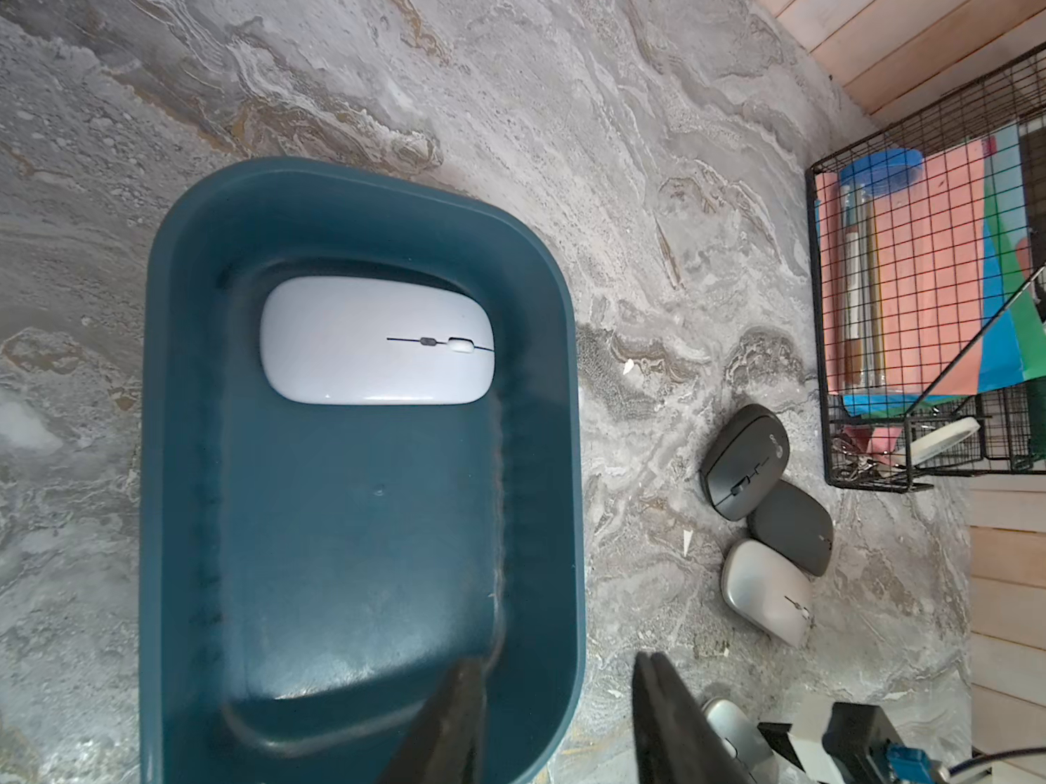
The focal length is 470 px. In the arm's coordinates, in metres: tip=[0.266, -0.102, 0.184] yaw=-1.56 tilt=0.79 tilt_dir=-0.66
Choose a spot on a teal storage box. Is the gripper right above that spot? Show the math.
Teal storage box: at (363, 526)
Spot straight below the gripper: (377, 545)
Offset right in the image ≈ -0.007 m
Offset up in the image ≈ 0.010 m
Image right, in the arm's axes = (cos(yaw), sin(yaw)) = (cos(-1.56), sin(-1.56)) = (0.011, -1.000)
Image up, in the arm's axes = (-sin(yaw), cos(yaw)) = (1.000, 0.011)
Move = offset right × image right + offset up × image up = -0.007 × (0.011, -1.000) + 0.010 × (1.000, 0.011) = (0.010, 0.007) m
Target = tip + move = (0.266, -0.102) + (0.010, 0.007) = (0.276, -0.095) m
Distance to move = √(0.010² + 0.007²) = 0.012 m
Lined up (within 0.02 m)? 0.012 < 0.02, so yes
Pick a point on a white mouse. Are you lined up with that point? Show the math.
White mouse: at (376, 342)
Spot straight below the gripper: (377, 545)
Offset right in the image ≈ -0.009 m
Offset up in the image ≈ 0.093 m
Image right, in the arm's axes = (cos(yaw), sin(yaw)) = (cos(-1.56), sin(-1.56)) = (0.011, -1.000)
Image up, in the arm's axes = (-sin(yaw), cos(yaw)) = (1.000, 0.011)
Move = offset right × image right + offset up × image up = -0.009 × (0.011, -1.000) + 0.093 × (1.000, 0.011) = (0.093, 0.010) m
Target = tip + move = (0.266, -0.102) + (0.093, 0.010) = (0.359, -0.092) m
Distance to move = √(0.093² + 0.010²) = 0.094 m
Lined up (within 0.02 m)? 0.094 ≥ 0.02, so no
